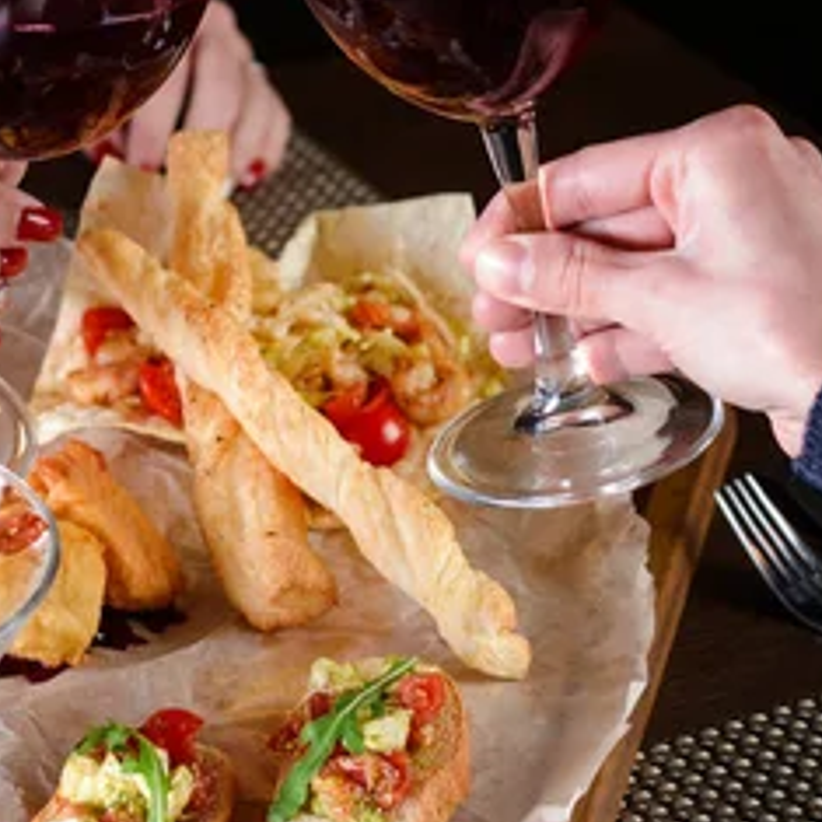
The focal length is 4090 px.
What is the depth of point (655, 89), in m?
1.451
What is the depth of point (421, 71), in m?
1.084
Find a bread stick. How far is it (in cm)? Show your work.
Location: (211, 431)
Endpoints: (183, 134), (274, 627)
Size in pixels = √((274 − 183)² + (627 − 134)²) = 501 px
Actual size ≈ 13.9 cm
Distance = focal length × actual size ÷ size in pixels = 4090 × 13.9 ÷ 501 = 113.5 cm
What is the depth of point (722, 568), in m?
1.152
